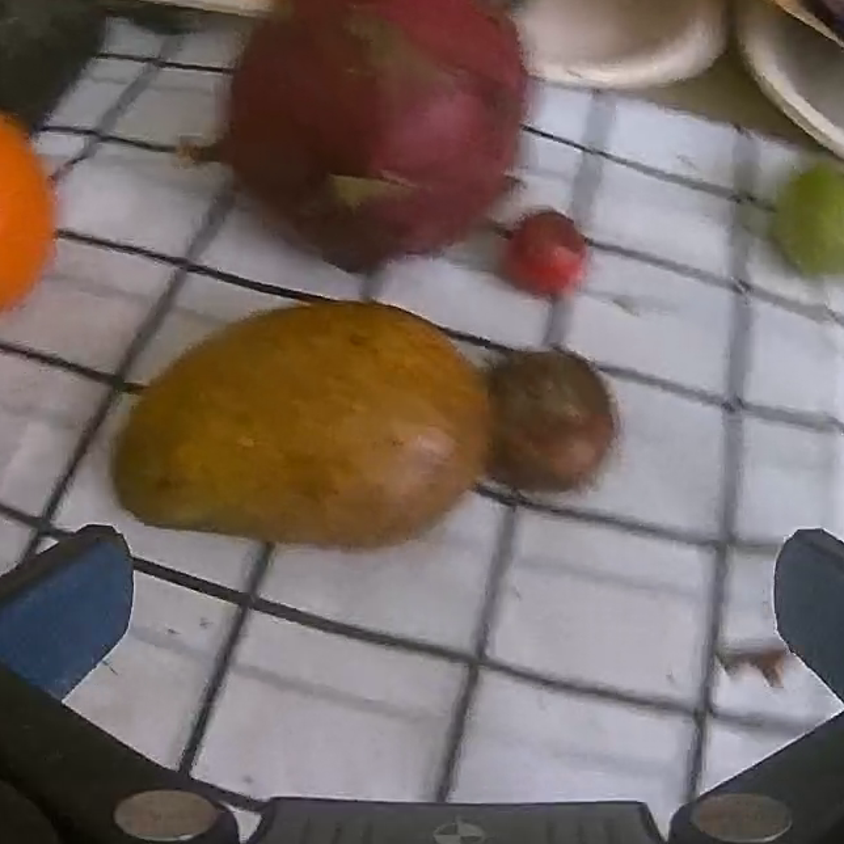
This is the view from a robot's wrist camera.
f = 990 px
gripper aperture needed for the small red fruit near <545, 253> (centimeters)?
Close to 2.0 cm.
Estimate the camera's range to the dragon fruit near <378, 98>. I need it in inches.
Looks like 7.9 in.
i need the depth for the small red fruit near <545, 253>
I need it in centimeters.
Around 23.8 cm.
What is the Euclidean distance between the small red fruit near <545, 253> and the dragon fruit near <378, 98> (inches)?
Best guess: 2.4 in.
